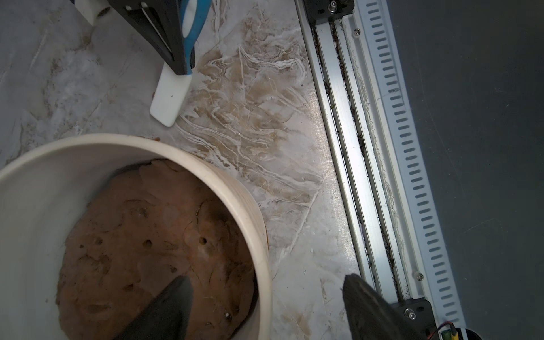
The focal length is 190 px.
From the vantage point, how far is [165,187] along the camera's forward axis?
0.172 meters

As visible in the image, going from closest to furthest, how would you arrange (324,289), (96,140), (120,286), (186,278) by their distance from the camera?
(186,278) < (96,140) < (120,286) < (324,289)

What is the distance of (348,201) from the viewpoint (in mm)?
285

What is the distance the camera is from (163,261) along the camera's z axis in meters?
0.169

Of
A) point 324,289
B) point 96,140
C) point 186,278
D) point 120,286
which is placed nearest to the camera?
point 186,278

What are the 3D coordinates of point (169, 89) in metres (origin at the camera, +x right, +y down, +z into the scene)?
(-0.139, -0.114, 0.267)

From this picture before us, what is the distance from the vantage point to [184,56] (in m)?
0.207

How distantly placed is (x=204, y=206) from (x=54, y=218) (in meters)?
0.120

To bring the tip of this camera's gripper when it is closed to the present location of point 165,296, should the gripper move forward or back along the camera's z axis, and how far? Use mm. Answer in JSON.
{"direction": "back", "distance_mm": 21}

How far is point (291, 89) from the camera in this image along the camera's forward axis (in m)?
0.293

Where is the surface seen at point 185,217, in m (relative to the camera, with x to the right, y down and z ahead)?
(-0.075, 0.034, 0.173)

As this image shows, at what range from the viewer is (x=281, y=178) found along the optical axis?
28.6cm

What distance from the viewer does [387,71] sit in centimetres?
29.5

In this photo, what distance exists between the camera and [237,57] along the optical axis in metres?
0.295

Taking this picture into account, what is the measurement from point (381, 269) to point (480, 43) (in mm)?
362

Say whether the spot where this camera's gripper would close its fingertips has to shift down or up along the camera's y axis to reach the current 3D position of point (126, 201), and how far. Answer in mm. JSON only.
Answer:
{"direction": "up", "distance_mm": 30}

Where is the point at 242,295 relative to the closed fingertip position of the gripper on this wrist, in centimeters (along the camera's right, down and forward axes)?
(-2.4, 5.1, 7.8)

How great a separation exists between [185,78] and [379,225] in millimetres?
339

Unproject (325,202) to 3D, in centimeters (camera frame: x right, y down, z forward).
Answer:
(8.5, 3.6, 28.5)

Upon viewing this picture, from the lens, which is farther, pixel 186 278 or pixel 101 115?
pixel 101 115

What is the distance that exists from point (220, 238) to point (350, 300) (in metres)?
0.119

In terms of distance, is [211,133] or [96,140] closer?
[96,140]

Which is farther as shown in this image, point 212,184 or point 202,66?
point 202,66

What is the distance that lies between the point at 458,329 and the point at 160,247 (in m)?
0.395

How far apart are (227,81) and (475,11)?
0.403m

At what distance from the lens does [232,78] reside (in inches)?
11.55

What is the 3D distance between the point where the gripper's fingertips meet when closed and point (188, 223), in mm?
107
